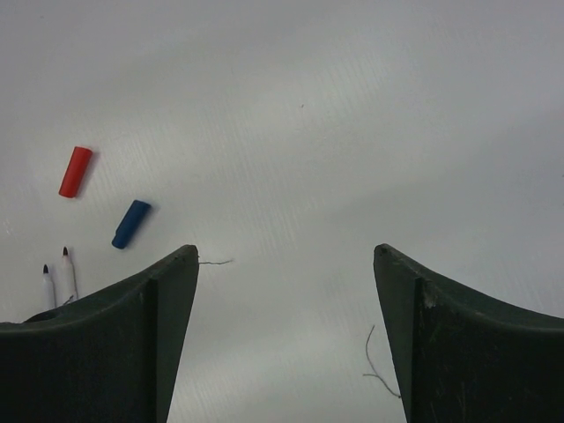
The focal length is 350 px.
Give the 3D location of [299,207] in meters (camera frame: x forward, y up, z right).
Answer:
(0.258, 0.006, 0.008)

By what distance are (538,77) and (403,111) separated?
9.6 cm

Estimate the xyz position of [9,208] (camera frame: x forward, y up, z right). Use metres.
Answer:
(0.280, 0.006, -0.229)

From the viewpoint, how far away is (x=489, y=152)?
24.5 cm

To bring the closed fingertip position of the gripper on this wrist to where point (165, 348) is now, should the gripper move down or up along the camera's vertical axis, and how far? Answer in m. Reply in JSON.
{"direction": "down", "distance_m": 0.026}

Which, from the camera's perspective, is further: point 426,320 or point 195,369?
point 195,369

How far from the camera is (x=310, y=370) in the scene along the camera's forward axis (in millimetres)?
257

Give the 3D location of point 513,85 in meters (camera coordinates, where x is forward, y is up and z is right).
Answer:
(0.243, 0.093, 0.160)

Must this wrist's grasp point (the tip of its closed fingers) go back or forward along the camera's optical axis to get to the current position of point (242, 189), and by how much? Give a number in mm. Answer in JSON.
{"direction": "forward", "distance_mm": 112}

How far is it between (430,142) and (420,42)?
0.073 m

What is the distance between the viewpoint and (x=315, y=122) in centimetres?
25.7

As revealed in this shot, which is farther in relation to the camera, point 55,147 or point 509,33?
point 55,147

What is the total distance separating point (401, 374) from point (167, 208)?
20.9 cm

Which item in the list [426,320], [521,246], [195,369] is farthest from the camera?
[195,369]

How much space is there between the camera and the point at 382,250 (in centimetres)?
13.8

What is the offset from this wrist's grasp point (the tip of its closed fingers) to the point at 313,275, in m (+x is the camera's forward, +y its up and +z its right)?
(0.107, -0.028, 0.020)

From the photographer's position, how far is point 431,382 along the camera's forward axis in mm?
91

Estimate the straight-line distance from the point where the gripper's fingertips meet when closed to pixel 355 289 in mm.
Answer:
122

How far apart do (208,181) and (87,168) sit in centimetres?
10.0

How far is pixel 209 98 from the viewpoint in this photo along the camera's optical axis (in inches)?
10.42

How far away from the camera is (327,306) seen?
10.07 inches

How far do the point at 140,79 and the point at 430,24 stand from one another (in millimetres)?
223

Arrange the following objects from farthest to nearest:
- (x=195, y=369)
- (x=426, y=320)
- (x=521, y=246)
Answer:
1. (x=195, y=369)
2. (x=521, y=246)
3. (x=426, y=320)

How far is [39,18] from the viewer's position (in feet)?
0.912

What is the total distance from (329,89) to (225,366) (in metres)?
0.223

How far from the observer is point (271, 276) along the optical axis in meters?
0.260

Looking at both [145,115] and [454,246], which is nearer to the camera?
[454,246]
